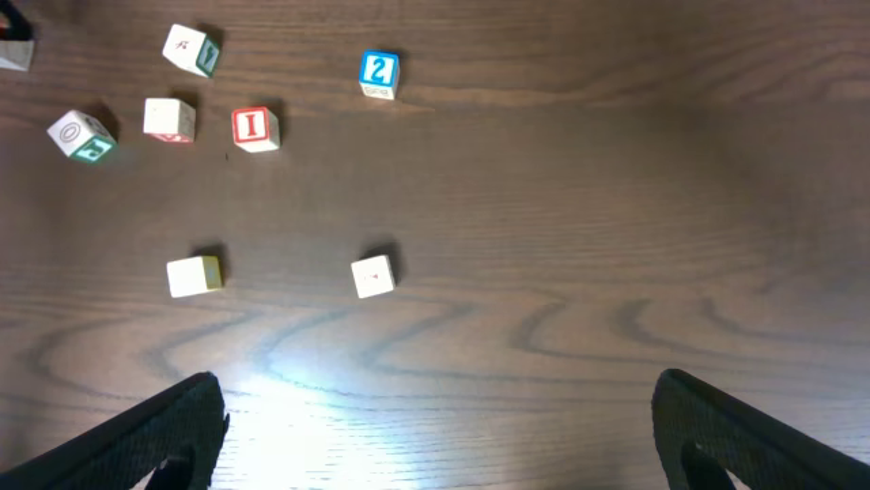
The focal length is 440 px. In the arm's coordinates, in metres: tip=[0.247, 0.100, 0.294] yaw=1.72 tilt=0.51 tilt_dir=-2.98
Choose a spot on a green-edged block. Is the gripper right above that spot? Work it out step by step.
Green-edged block: at (95, 149)
Spot straight below the gripper: (434, 310)
Error right in the picture: about -0.305 m
Error up in the picture: about 0.143 m
Picture right, in the arm's axes = (cos(yaw), sin(yaw)) = (cos(1.72), sin(1.72)) = (-0.149, 0.989)
Picture up, in the arm's axes = (-sin(yaw), cos(yaw)) = (-0.989, -0.149)
Move = error right * picture right + error up * picture up = -0.305 * (-0.149, 0.989) + 0.143 * (-0.989, -0.149) = (-0.096, -0.323) m
New position = tip + move = (0.247, 0.100) + (-0.096, -0.323) = (0.151, -0.223) m
Length of the move = sqrt((-0.096)^2 + (-0.323)^2) = 0.337 m
Lined up (within 0.02 m)? 0.337 >= 0.02, so no
